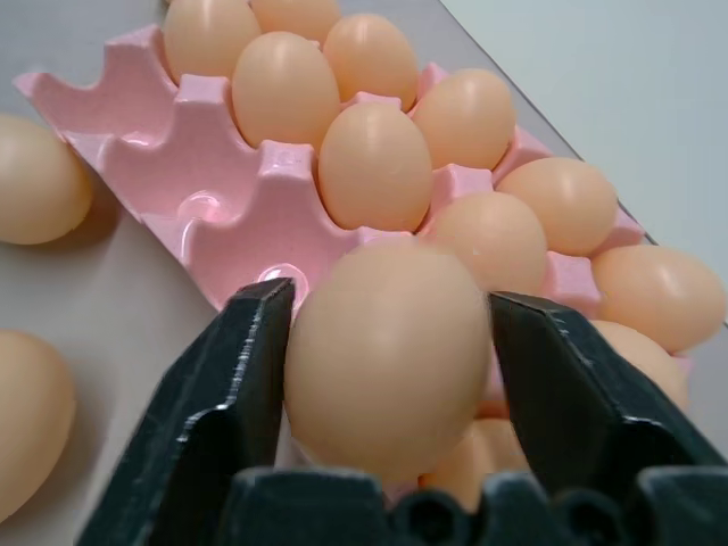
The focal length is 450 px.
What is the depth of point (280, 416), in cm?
8.5
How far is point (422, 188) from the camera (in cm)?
14.3
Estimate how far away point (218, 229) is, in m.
0.131
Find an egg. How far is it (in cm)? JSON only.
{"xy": [387, 352], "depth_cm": 7.7}
